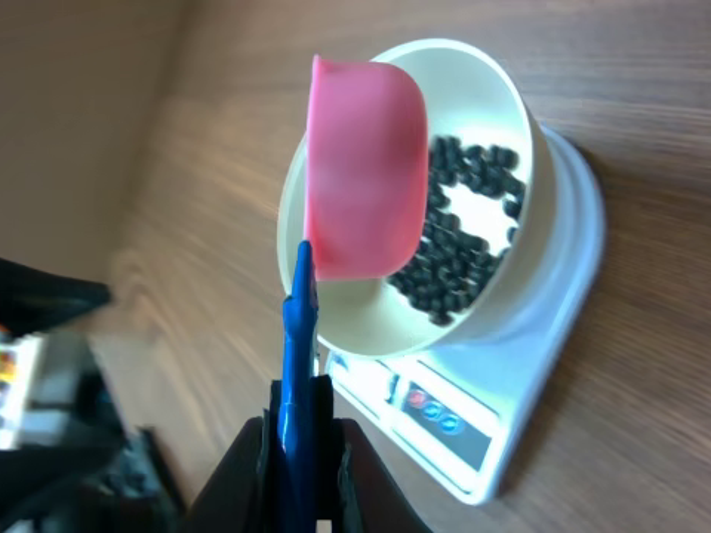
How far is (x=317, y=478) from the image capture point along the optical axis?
7.9 cm

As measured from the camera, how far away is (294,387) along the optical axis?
0.278ft

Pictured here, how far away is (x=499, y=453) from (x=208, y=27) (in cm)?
73.9

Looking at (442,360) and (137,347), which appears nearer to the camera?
(442,360)

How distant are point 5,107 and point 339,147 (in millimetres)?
851

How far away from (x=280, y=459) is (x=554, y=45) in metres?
0.32

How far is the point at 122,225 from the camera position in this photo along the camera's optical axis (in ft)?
2.93

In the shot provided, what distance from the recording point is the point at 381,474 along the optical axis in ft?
0.23

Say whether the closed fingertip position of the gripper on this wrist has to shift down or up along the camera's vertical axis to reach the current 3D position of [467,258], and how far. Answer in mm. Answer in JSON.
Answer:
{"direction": "up", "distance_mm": 39}

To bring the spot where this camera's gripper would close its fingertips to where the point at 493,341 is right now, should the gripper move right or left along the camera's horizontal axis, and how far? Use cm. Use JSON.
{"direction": "right", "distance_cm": 8.7}

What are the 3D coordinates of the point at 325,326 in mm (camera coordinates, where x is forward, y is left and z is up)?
(279, 18, -35)

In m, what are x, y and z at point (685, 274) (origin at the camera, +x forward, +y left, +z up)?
(0.245, -0.156, -0.004)

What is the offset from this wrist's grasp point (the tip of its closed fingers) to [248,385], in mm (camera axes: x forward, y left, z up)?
(399, 102, -90)

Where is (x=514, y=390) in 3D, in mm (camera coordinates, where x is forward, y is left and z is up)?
(270, -85, -67)

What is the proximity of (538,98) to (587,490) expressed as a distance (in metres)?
0.23

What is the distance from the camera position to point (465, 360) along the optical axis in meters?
0.29

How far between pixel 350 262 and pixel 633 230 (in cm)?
18.9

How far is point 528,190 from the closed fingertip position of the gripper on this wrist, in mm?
140

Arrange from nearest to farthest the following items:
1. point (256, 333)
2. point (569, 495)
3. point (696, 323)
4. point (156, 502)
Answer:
1. point (696, 323)
2. point (569, 495)
3. point (256, 333)
4. point (156, 502)

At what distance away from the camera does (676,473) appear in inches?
9.23

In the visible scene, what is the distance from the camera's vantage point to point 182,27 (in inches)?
32.51

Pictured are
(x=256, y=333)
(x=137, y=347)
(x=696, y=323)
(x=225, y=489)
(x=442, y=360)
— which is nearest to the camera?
(x=225, y=489)

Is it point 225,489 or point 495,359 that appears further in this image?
point 495,359

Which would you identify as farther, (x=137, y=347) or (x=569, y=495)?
(x=137, y=347)

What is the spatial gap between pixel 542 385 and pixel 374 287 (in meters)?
0.12

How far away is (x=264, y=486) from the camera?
0.07 metres

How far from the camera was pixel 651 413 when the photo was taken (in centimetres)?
24.5
